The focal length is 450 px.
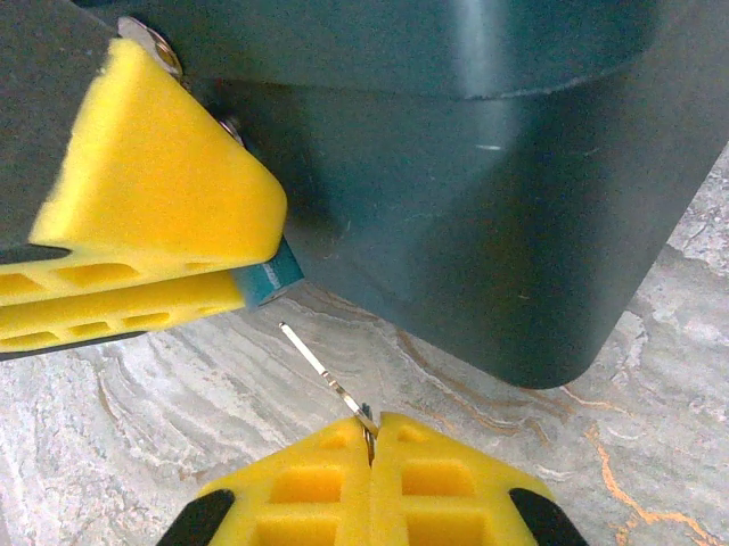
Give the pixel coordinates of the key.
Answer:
[304, 352]

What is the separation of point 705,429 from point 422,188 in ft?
0.336

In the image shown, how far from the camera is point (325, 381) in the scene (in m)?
0.154

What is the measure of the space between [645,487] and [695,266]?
2.58 inches

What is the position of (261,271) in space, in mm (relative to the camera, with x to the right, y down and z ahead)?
(-21, 0, 90)

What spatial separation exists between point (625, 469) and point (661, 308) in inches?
1.85

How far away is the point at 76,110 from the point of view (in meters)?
0.062

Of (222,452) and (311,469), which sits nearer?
(311,469)

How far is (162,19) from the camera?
8.3 cm

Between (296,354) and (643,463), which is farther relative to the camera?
(296,354)

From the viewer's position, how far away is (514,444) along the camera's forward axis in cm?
12.4

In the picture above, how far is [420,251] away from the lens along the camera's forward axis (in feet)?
0.260

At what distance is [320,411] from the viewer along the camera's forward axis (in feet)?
0.489

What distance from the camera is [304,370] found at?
159 mm

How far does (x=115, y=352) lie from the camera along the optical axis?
196 mm

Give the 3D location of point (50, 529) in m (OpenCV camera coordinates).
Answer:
(-0.116, 0.095, 0.163)

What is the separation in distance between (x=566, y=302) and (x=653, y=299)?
3.07 inches

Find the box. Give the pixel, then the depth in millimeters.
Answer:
(478, 229), 66 millimeters

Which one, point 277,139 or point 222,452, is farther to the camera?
point 222,452
